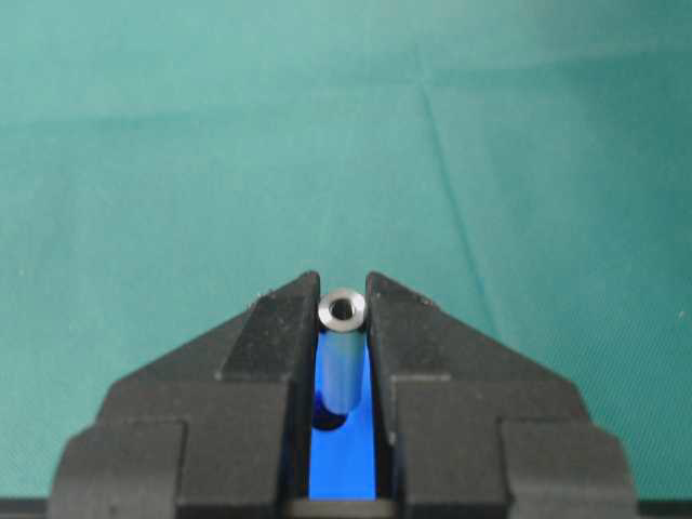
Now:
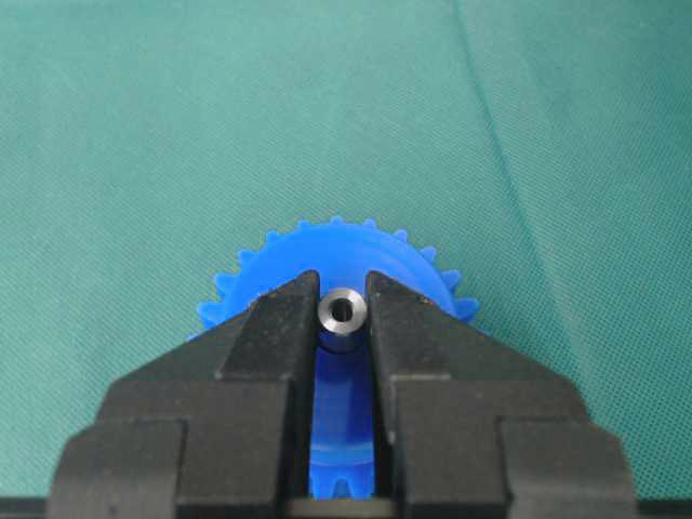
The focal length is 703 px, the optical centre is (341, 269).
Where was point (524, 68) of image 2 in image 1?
[491, 176]
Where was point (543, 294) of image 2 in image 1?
hidden
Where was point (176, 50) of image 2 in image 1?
[192, 160]
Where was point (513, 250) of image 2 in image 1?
hidden
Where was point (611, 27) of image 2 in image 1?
[566, 140]
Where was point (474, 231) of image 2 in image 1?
hidden
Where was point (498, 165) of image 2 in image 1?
[468, 262]
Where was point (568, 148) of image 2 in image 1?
[528, 247]
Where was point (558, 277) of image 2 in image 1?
hidden
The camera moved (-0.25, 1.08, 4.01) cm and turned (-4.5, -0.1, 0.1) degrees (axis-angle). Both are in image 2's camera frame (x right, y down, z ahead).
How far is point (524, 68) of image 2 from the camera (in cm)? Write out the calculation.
Same point in image 1: (491, 176)
Lens distortion: small
With the camera's turn undone = (491, 176) rotated by (4.5, 0.1, -0.1) degrees = (494, 119)
Shift in y = 119 - 68 = 51 px
Pixels from centre = 119 - 269 = -150 px
Depth = (focal length * move down - pixels from centre * move ahead) / shift = (703 * 1.08 - (-150) * 4.01) / 51 = (759.24 - (-601.5)) / 51 = 1360.74 / 51 = 26.7 cm
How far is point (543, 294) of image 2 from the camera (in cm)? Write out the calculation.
Same point in image 1: hidden, so can't triangulate
Depth: about 22.5 cm
